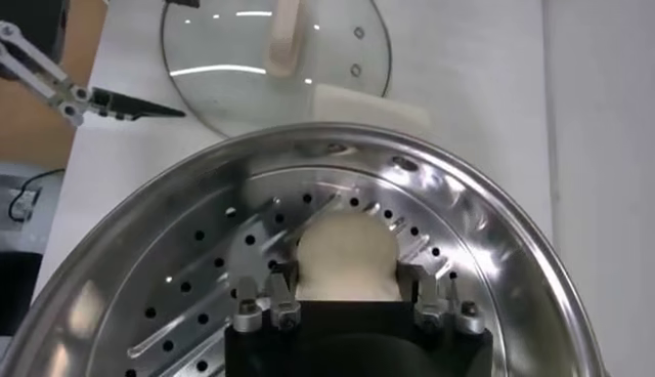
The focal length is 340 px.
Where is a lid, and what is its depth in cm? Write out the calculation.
Location: (242, 99)
Edge pixels: (168, 68), (390, 68)
Apparent span = 390 - 168 = 222 px
Physical span ≈ 26.8 cm
Depth = focal length · physical span / apparent span = 340 · 26.8 / 222 = 41.0 cm
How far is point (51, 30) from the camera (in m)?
0.217
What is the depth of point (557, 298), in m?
0.186
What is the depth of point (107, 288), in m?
0.227
